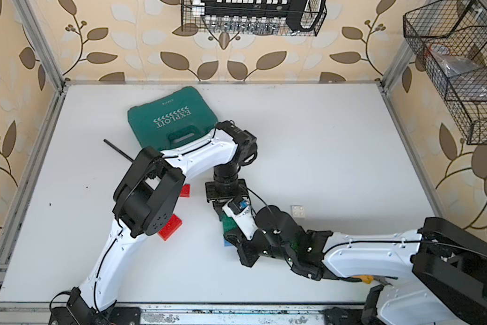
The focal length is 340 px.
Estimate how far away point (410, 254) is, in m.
0.480
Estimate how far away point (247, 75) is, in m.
1.243
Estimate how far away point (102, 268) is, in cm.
62.3
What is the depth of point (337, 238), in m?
0.619
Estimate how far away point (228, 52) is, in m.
1.162
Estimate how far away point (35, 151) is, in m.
1.112
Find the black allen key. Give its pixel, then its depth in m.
(113, 146), 1.060 m
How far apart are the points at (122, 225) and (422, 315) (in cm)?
51.0
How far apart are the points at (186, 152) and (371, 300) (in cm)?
46.6
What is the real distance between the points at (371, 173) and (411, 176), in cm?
11.4
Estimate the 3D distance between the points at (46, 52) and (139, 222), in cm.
80.5
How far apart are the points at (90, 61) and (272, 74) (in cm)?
64.7
